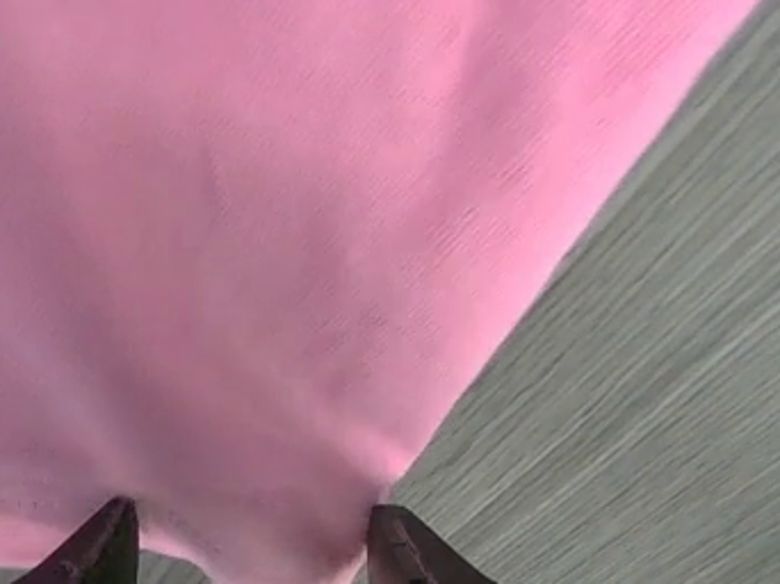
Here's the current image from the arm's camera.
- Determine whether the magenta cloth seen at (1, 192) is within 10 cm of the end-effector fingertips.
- yes
